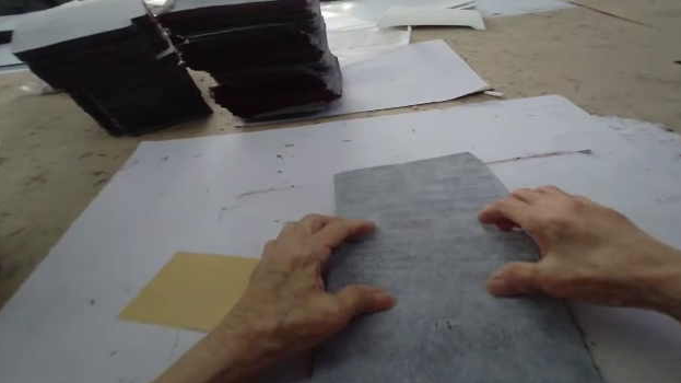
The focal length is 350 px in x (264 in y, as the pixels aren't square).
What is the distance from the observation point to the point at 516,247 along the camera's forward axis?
0.28 metres

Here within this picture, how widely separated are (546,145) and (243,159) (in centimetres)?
35.5

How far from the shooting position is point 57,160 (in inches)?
19.34

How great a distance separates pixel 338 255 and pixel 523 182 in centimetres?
19.5

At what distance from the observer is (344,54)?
0.65 meters

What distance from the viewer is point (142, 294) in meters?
0.32

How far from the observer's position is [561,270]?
0.695ft

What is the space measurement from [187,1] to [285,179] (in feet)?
1.03

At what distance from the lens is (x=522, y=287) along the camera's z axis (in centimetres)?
25.0

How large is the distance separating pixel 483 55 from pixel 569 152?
0.34 metres

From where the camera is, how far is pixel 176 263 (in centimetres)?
34.3

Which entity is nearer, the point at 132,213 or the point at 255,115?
the point at 132,213

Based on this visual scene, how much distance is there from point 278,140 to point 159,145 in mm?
171

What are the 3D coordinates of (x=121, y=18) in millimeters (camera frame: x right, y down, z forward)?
(-265, -273, 383)

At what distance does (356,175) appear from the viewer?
1.268 ft

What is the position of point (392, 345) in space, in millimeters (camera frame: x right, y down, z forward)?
(34, 122, 254)

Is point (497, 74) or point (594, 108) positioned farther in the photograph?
point (497, 74)

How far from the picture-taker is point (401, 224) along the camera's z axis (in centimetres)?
31.9

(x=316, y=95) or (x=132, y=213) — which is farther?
(x=316, y=95)

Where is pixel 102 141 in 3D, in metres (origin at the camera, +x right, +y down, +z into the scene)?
(-0.343, -0.097, 0.522)

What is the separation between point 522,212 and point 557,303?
8.1cm
